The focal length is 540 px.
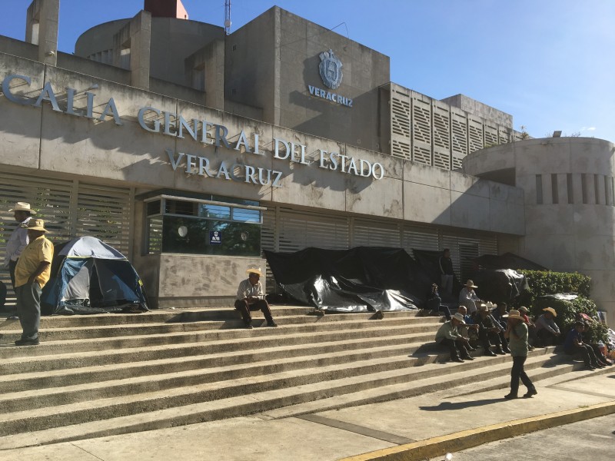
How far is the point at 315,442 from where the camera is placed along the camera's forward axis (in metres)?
6.14

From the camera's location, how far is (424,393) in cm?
936

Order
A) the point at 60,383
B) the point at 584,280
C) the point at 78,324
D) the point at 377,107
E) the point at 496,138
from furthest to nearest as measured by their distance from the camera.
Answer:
the point at 496,138
the point at 377,107
the point at 584,280
the point at 78,324
the point at 60,383

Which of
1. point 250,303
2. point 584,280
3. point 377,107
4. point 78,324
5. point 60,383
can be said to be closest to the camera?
point 60,383

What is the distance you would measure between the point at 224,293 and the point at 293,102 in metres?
10.9

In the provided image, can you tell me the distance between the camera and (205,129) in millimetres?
12453

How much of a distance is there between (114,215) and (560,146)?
58.3 ft

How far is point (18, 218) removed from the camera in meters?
8.14

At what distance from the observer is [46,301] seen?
29.5 feet

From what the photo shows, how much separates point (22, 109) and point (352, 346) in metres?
7.68

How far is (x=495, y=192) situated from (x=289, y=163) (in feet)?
33.9

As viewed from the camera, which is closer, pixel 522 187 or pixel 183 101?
pixel 183 101

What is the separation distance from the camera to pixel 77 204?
452 inches

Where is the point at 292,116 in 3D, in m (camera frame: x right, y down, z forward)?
(-0.58, -4.44, 21.02)

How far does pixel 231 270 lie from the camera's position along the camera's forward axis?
12.6 meters

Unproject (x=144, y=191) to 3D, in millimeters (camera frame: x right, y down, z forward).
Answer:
(-3661, -874, 12164)

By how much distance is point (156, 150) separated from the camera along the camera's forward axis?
11.7 meters

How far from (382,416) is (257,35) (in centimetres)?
1742

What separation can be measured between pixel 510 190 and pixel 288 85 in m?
9.80

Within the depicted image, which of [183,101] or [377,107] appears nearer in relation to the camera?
[183,101]

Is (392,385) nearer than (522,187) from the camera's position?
Yes

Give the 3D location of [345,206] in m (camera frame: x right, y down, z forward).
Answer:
(1.10, -0.70, 15.59)

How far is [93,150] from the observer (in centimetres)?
1083
